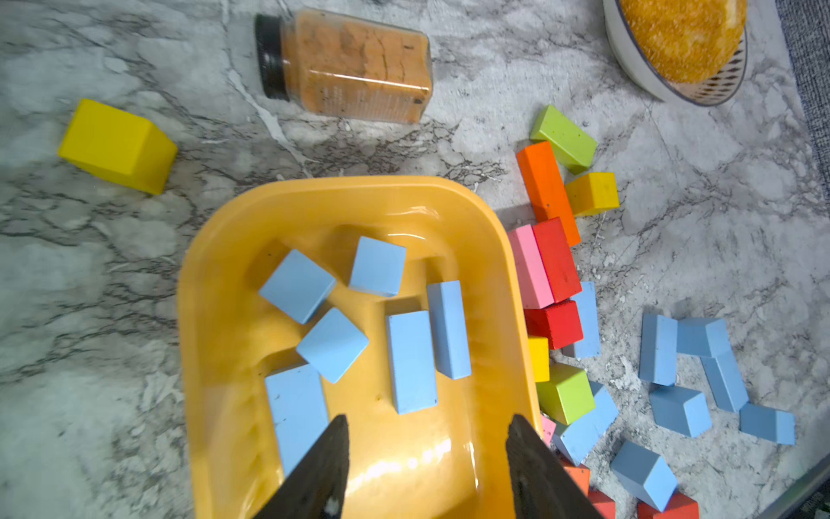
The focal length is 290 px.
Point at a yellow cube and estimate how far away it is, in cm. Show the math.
Pixel: (592, 191)
Edge pixels: (587, 174), (598, 213)
Size in the image = sqrt((598 - 587)**2 + (213 - 174)**2) = 41 px
Physical size ~ 3.2 cm
Distance from the camera = focal length * physical size / size in the image = 290 * 3.2 / 41 = 22.6 cm
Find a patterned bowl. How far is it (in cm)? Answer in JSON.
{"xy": [710, 92], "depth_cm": 31.5}
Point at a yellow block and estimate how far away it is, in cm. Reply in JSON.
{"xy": [540, 357], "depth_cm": 20.9}
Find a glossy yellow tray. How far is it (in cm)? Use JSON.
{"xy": [428, 458], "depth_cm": 20.1}
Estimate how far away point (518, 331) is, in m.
0.17
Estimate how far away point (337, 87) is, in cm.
17.7
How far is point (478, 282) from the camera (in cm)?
19.3
